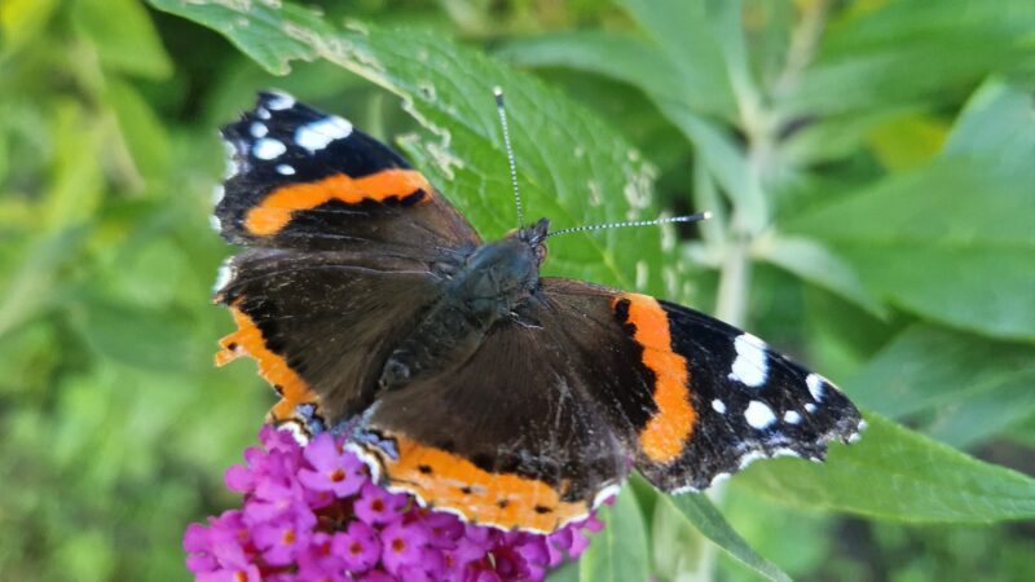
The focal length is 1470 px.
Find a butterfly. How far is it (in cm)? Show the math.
Location: (479, 340)
Edge pixels: (215, 221), (815, 459)
Size in pixels = √((815 − 215)² + (459 − 221)²) = 645 px
Actual size ≈ 5.4 cm
Depth = focal length × actual size / size in pixels = 1470 × 5.4 / 645 = 12.3 cm
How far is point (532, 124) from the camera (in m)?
0.136
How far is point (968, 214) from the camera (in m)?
0.150
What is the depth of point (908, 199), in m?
0.154
